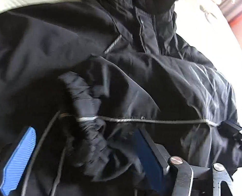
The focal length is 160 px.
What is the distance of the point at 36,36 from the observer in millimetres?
144

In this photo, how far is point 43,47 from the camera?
5.83 inches

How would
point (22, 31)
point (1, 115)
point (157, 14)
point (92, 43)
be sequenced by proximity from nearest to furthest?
point (1, 115), point (22, 31), point (92, 43), point (157, 14)

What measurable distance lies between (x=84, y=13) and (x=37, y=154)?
173 mm

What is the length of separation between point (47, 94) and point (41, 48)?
0.05 m

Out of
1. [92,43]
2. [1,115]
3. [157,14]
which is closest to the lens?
[1,115]

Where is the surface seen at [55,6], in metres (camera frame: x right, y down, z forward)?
(-0.078, -0.115, 0.163)

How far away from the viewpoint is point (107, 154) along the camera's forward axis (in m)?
0.14

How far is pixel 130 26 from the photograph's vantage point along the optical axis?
21.4cm

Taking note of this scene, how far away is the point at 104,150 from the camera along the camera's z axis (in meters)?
0.14

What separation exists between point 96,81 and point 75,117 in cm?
3.9

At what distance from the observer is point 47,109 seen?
139 millimetres

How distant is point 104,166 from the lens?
0.14 m

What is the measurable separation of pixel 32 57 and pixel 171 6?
27.2cm

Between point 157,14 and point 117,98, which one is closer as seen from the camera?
point 117,98

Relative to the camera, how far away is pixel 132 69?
0.18m

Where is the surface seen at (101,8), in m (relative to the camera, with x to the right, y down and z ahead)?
(-0.023, -0.123, 0.196)

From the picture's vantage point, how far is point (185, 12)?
0.44 meters

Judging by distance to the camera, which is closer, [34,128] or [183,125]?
[34,128]

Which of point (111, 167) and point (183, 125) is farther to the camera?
point (183, 125)

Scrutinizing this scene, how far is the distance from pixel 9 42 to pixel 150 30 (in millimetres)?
200

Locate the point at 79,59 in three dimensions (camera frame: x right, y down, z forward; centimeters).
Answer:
(-4.5, -4.3, 16.9)

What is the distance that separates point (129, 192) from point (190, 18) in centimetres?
50.2
